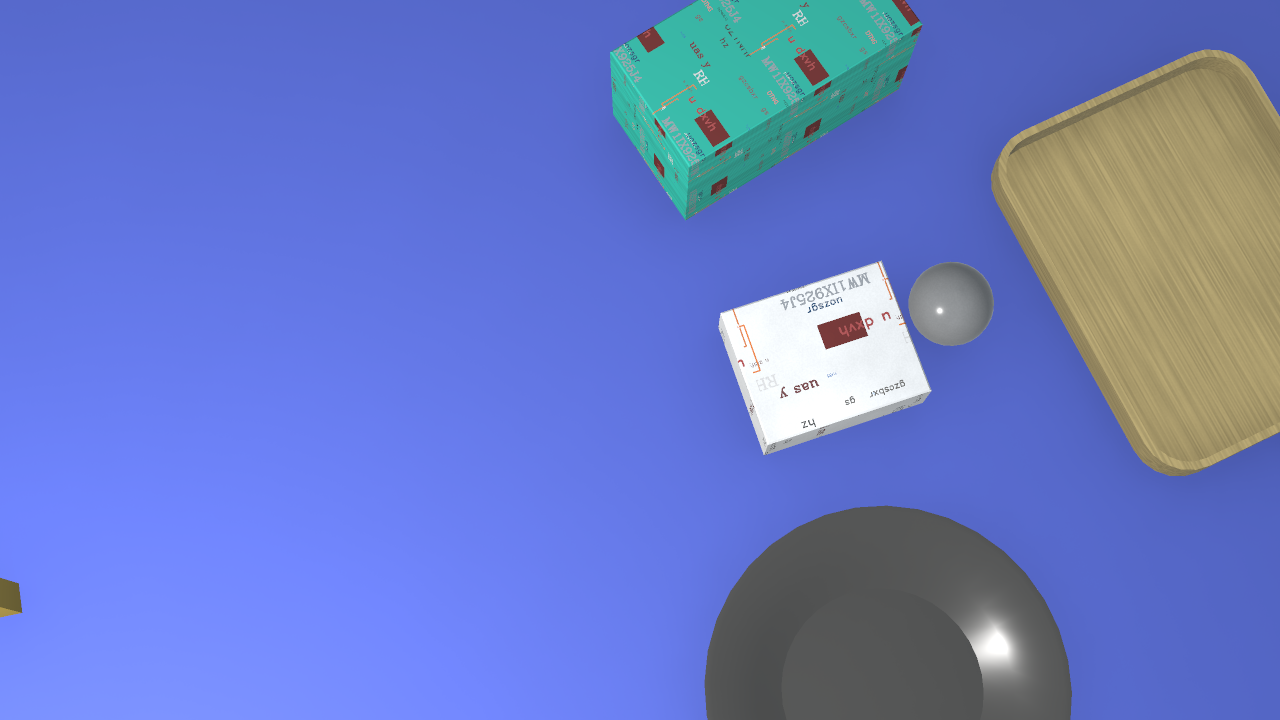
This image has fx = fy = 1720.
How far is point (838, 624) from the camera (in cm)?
79.3
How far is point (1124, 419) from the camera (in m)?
0.810
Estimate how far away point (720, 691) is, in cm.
77.1
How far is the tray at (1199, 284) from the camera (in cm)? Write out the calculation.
True size: about 18.3 cm
Opposite edges: (1106, 93), (1272, 435)
Size in the image = sqrt((1272 - 1106)^2 + (435 - 93)^2) = 380 px
Distance from the camera = focal length * true size / size in the image = 1720 * 18.3 / 380 = 82.8 cm
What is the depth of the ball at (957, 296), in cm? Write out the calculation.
True size: about 3.9 cm
Opposite edges: (921, 333), (980, 274)
Size in the image = sqrt((980 - 921)^2 + (333 - 274)^2) = 83 px
Distance from the camera = focal length * true size / size in the image = 1720 * 3.9 / 83 = 80.8 cm
